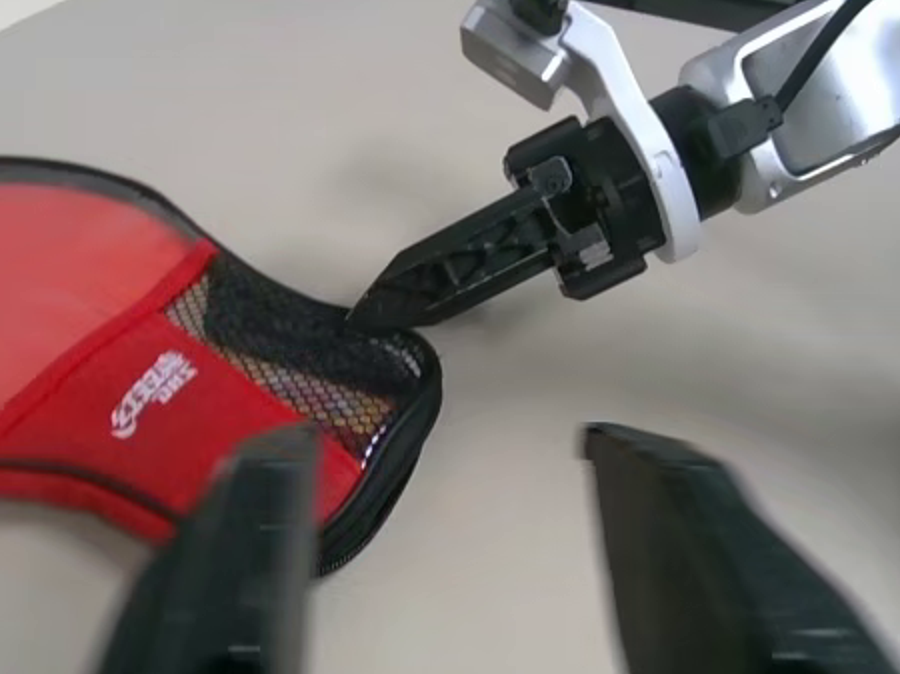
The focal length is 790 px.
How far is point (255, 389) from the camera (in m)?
0.278
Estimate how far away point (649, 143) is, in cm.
24.8
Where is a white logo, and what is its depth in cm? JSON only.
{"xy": [173, 369], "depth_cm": 28.1}
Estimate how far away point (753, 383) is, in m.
0.329
